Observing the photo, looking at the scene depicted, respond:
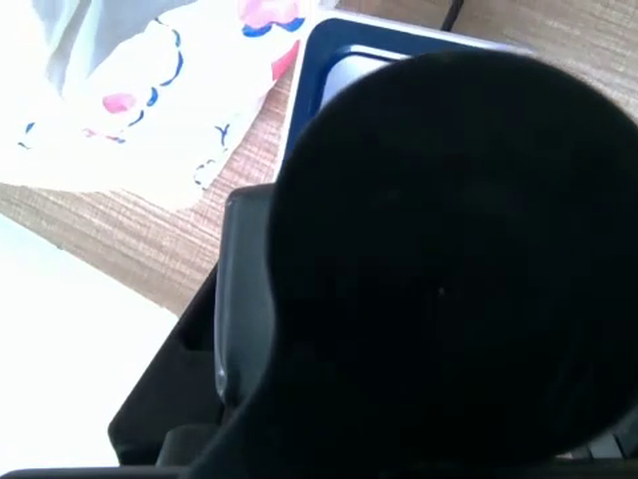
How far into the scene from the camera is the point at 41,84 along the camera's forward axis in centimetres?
24.8

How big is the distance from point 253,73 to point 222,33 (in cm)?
2.1

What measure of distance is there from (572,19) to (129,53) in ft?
0.69

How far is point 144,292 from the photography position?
0.938 ft

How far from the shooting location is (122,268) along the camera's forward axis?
0.29m

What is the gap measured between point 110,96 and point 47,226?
146 mm

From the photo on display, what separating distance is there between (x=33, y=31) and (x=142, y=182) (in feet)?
0.36

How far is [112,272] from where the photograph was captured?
29.3 cm

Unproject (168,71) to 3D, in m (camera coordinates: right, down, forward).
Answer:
(-0.068, -0.076, 0.202)

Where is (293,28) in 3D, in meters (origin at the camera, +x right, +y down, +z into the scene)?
(-0.011, -0.089, 0.185)

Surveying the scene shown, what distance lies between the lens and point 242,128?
0.803ft

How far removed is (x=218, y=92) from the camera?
20.9 centimetres

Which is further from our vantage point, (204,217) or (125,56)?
(204,217)

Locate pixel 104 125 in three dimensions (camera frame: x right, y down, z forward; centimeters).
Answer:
(-10.2, -5.5, 21.6)

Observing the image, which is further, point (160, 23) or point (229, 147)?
point (229, 147)

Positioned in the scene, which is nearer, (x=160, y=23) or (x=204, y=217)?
(x=160, y=23)

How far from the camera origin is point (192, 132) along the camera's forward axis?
0.734ft

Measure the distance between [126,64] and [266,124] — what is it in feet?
0.25

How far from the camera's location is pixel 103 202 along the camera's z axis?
0.960ft

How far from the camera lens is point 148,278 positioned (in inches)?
11.20

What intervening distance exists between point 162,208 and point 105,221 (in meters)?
0.04
